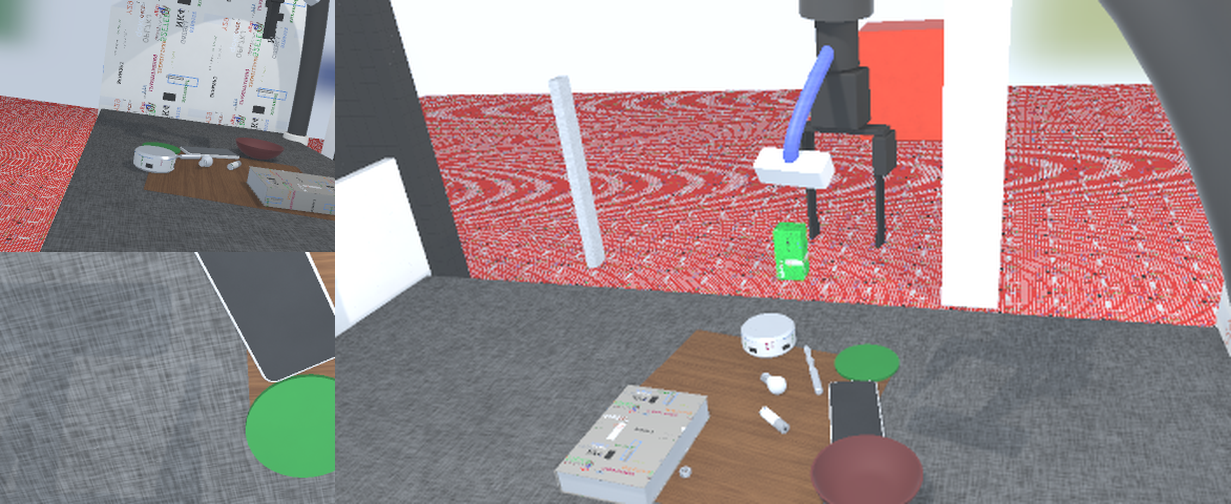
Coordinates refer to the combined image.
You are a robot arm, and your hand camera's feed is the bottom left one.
| depth of the phone near (267, 280) | 419 millimetres |
| line length the phone near (267, 280) to the coaster near (305, 425) | 129 millimetres |
| distance the point at (221, 332) to the point at (124, 435) | 120 millimetres |
| depth at the coaster near (305, 425) | 485 millimetres |
| the point at (221, 332) camera range | 453 millimetres |
| depth reading for the point at (103, 449) | 517 millimetres |
